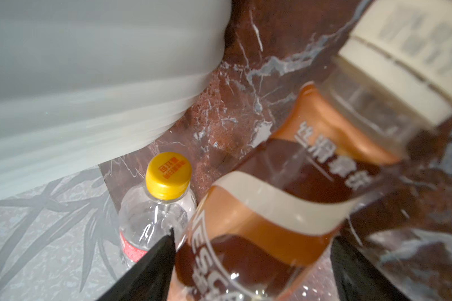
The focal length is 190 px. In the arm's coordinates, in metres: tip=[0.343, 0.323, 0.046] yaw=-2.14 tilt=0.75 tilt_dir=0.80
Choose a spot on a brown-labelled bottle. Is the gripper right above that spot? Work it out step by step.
Brown-labelled bottle: pixel (425, 53)
Where the gripper would land: (248, 245)
Offset right in the image ≈ 0.048 m
Offset up in the image ≈ 0.081 m
Image right, in the arm's axes = (cos(yaw), sin(yaw)) = (cos(-2.14), sin(-2.14)) = (-0.539, -0.842)
Image up, in the arm's axes = (-sin(yaw), cos(yaw)) = (0.842, -0.539)
Move = offset right × image right + offset up × image up = 0.048 × (-0.539, -0.842) + 0.081 × (0.842, -0.539) = (0.042, -0.084) m
Target = tip + move = (0.343, 0.323) + (0.042, -0.084) = (0.385, 0.239) m
Distance to move = √(0.042² + (-0.084)²) = 0.094 m
Lined up (within 0.02 m)? 0.094 ≥ 0.02, so no
